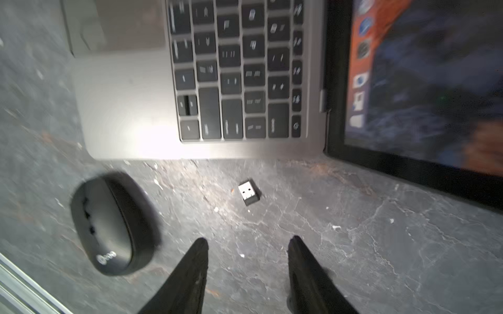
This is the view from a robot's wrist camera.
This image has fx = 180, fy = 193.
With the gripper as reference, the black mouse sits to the left.
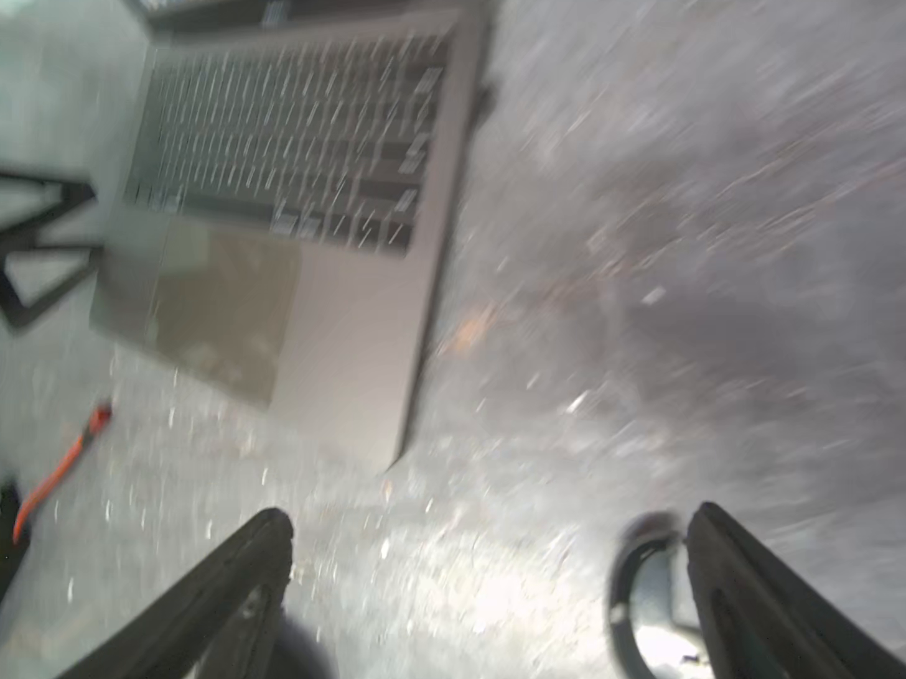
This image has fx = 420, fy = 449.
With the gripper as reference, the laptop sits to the left.
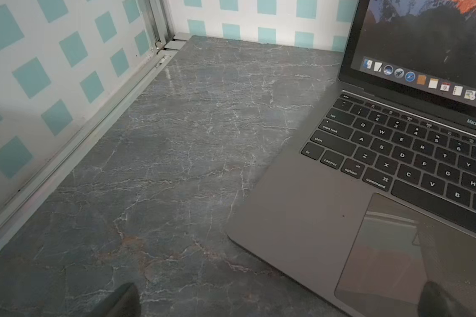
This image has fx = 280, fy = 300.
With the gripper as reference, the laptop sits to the right.
